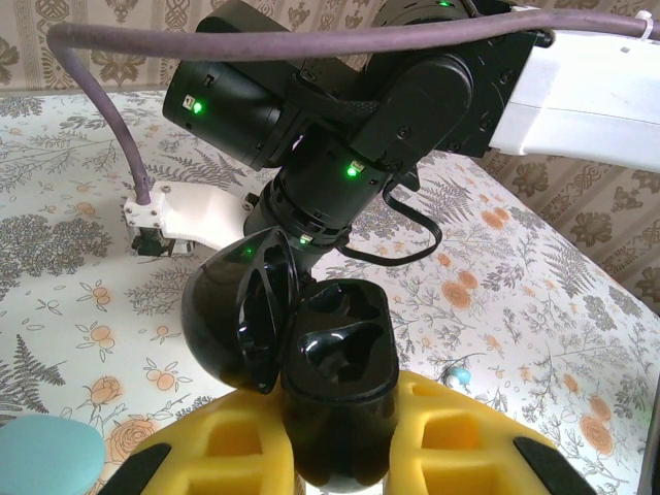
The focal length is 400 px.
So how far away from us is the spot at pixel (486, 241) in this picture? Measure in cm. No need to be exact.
About 60 cm.
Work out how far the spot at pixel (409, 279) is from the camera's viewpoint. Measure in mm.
The camera is 472 mm from the spot at pixel (409, 279).
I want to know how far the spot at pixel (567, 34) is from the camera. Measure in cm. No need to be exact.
The camera is 17 cm from the spot at pixel (567, 34).
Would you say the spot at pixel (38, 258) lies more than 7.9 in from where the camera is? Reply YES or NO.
YES
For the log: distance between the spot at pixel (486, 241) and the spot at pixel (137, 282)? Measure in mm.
Just about 472 mm.
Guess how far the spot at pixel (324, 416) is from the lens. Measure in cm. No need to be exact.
I'd say 6 cm.
